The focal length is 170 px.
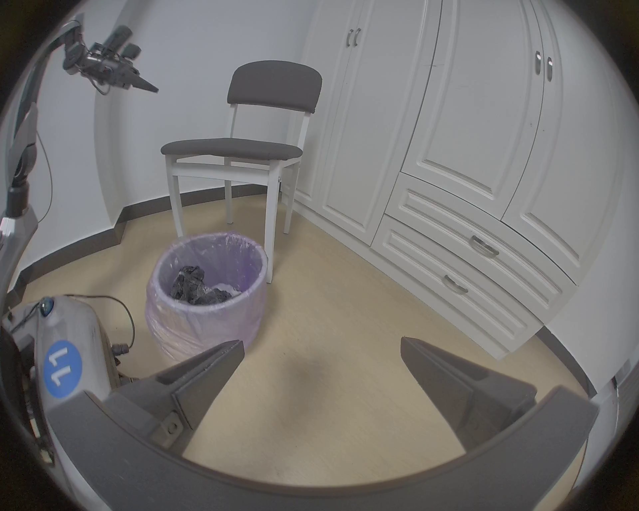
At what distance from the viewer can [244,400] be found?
30.1 cm

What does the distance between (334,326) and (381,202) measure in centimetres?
52.6

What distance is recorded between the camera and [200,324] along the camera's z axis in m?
0.228

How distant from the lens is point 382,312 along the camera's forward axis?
60.8 centimetres

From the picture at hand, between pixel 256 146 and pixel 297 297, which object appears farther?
pixel 297 297

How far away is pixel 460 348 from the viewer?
504mm

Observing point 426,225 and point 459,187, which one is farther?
point 426,225

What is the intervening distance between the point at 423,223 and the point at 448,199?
127 mm

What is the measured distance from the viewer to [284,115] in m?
1.047

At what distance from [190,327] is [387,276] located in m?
0.777

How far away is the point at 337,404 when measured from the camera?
335mm

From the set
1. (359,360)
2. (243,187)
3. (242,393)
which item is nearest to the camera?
(242,393)

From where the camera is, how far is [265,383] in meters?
0.348

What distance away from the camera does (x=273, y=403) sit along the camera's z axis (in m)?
0.314

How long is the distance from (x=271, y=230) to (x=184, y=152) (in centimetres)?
32.6

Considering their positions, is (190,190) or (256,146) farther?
(190,190)

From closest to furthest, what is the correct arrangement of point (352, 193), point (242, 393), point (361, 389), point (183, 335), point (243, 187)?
point (183, 335)
point (242, 393)
point (361, 389)
point (352, 193)
point (243, 187)

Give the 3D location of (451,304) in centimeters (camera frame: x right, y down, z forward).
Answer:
(53.7, 20.0, 58.6)

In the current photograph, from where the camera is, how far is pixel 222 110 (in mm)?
779

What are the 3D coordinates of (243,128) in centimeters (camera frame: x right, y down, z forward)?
(-50.6, -84.6, 93.6)

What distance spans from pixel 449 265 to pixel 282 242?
741 mm

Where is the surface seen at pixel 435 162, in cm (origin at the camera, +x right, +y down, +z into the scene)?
(40.4, -32.6, 48.8)

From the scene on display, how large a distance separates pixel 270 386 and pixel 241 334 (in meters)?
0.175
